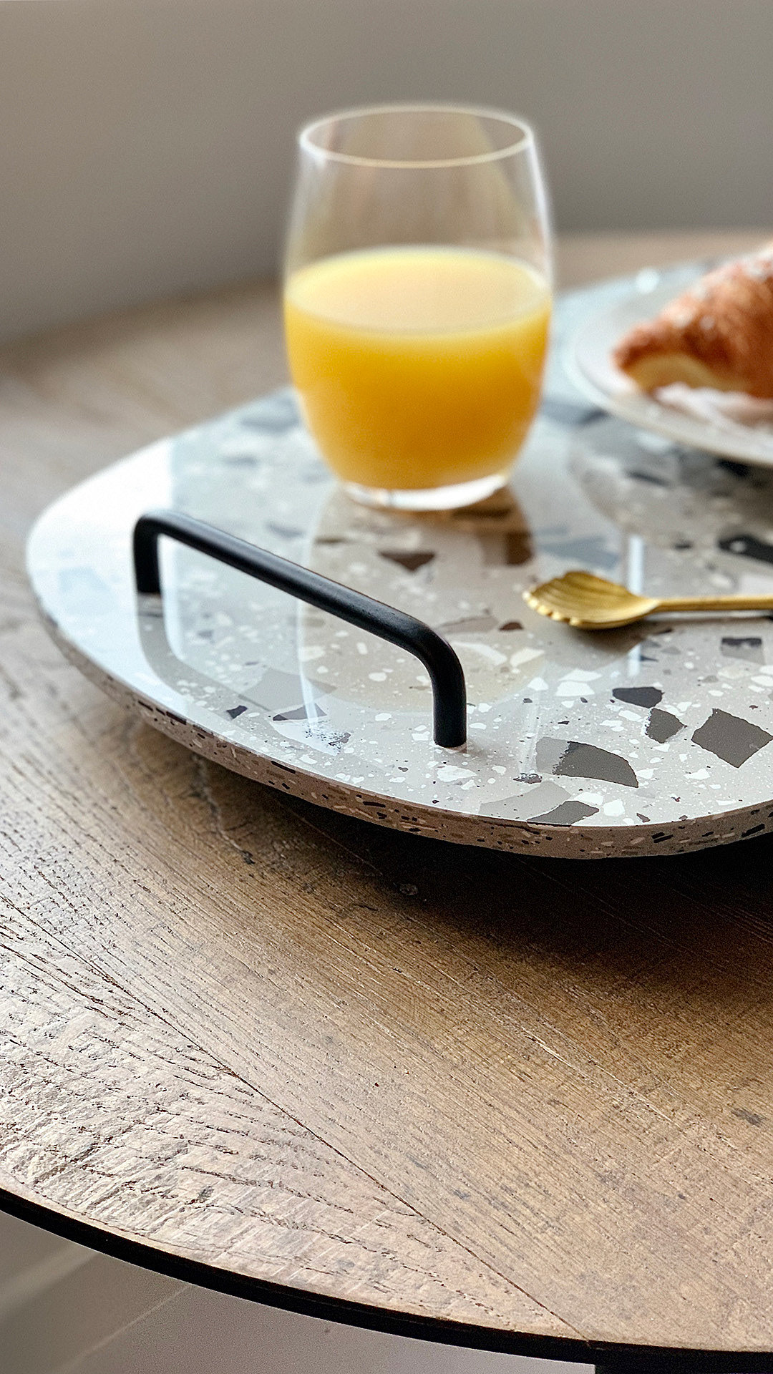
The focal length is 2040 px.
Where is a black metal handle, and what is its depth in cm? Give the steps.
Location: (321, 600)
Edge pixels: (142, 517), (464, 685)
Size in pixels = sqrt((464 - 142)**2 + (685 - 517)**2) = 363 px
Actual size ~ 8.8 cm
Distance = focal length * actual size / size in pixels = 2040 * 8.8 / 363 = 49.5 cm
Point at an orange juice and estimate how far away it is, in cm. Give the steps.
Location: (417, 361)
Edge pixels: (290, 356), (541, 367)
Size in pixels = sqrt((541 - 290)**2 + (367 - 356)**2) = 251 px
Actual size ~ 7.2 cm
Distance = focal length * actual size / size in pixels = 2040 * 7.2 / 251 = 58.5 cm
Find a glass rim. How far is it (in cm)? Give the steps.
Location: (416, 109)
Edge pixels: (300, 139), (531, 134)
Size in pixels = sqrt((531 - 300)**2 + (139 - 134)**2) = 231 px
Actual size ~ 6.6 cm
Distance = focal length * actual size / size in pixels = 2040 * 6.6 / 231 = 58.3 cm
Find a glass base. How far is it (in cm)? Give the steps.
Location: (428, 495)
Edge pixels: (352, 499), (504, 485)
Size in pixels = sqrt((504 - 352)**2 + (499 - 485)**2) = 153 px
Actual size ~ 4.5 cm
Distance = focal length * actual size / size in pixels = 2040 * 4.5 / 153 = 60.0 cm
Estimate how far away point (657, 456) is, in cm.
64.1
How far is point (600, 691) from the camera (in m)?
0.507
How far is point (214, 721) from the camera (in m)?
0.500
